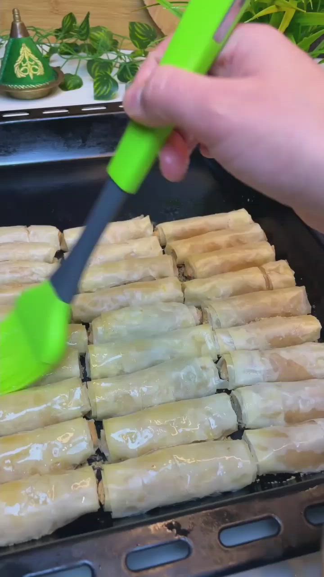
(1) To pick up the pastry roll at [175, 476], how wide is it across?
A: 31 mm
B: 17 mm
C: 56 mm
Solution: A: 31 mm
(2) how long the pastry roll at [175, 476] is?
A: 90 mm
B: 567 mm
C: 307 mm
D: 166 mm
Solution: A: 90 mm
(3) distance camera the brush handle at [87, 241]
A: 762 mm
B: 354 mm
Solution: B: 354 mm
